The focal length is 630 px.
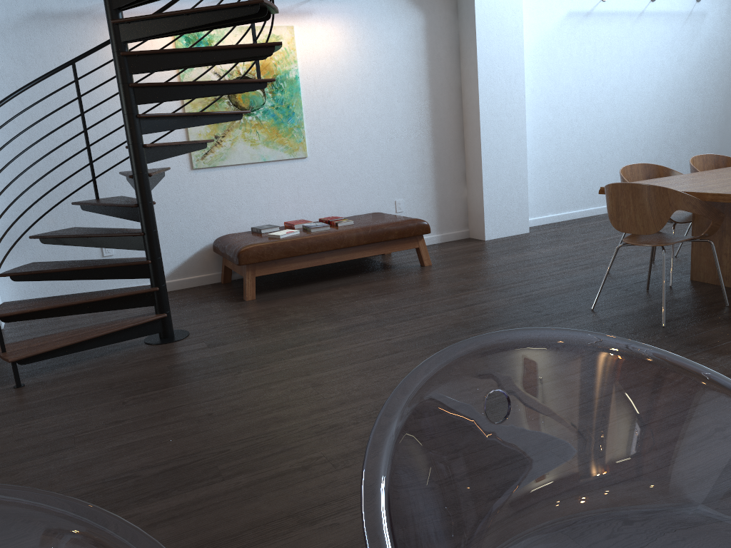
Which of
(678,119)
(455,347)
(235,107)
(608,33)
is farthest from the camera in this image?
(678,119)

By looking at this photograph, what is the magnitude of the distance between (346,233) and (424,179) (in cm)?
164

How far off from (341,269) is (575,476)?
17.4 feet

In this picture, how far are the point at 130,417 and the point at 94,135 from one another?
307 centimetres

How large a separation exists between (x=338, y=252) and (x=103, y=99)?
91.7 inches

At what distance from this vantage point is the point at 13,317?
391cm

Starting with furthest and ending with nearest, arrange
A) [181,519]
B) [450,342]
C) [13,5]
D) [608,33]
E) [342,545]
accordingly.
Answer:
[608,33] > [13,5] > [450,342] > [181,519] > [342,545]

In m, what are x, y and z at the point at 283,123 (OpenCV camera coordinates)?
(-0.77, -1.42, 5.95)

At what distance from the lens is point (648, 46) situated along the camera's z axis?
780cm

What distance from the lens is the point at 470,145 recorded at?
22.2 feet

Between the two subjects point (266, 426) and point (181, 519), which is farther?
point (266, 426)

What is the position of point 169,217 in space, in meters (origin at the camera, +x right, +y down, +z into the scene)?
(-1.75, -0.50, 5.64)

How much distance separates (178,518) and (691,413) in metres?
1.93

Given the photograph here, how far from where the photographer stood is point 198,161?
18.6 feet

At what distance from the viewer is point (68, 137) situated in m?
5.19

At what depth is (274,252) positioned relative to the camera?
5.16 metres

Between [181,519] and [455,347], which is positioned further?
[181,519]

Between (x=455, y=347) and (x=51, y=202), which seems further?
(x=51, y=202)

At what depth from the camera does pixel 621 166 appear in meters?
7.93

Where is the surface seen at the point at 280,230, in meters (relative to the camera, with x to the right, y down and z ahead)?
(-0.77, -0.40, 5.74)

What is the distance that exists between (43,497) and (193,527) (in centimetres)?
180

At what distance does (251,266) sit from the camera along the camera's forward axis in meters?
5.15

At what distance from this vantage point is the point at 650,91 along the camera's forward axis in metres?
7.94
